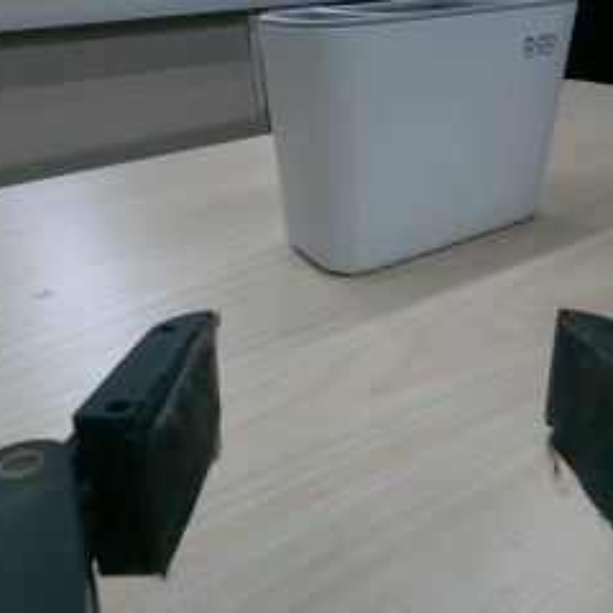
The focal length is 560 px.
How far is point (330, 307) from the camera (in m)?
0.248
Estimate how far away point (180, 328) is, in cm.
9.2
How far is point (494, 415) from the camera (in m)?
0.186
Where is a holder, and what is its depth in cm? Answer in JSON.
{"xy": [412, 128], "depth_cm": 24.0}
